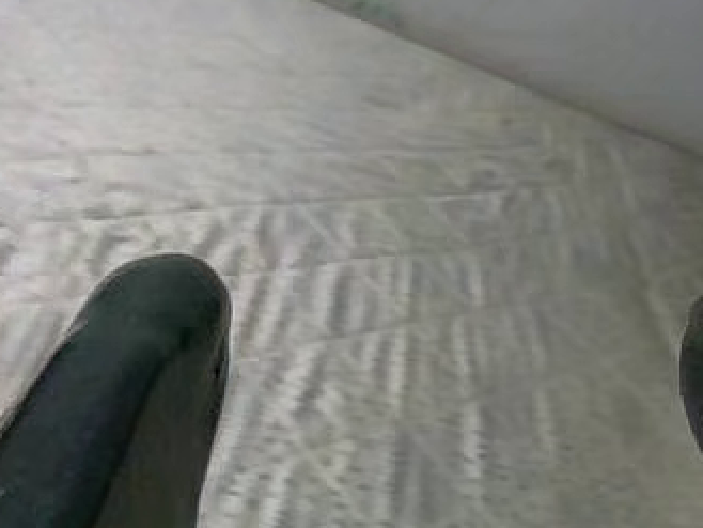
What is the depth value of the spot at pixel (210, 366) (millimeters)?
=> Roughly 92 millimeters
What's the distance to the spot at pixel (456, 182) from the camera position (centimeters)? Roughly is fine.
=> Roughly 101 centimeters
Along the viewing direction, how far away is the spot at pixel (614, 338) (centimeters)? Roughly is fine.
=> Roughly 86 centimeters
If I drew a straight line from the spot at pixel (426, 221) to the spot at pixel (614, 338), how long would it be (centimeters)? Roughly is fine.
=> Roughly 23 centimeters
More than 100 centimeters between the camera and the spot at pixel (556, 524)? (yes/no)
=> No
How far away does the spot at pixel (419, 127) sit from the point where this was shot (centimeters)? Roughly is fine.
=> Roughly 110 centimeters
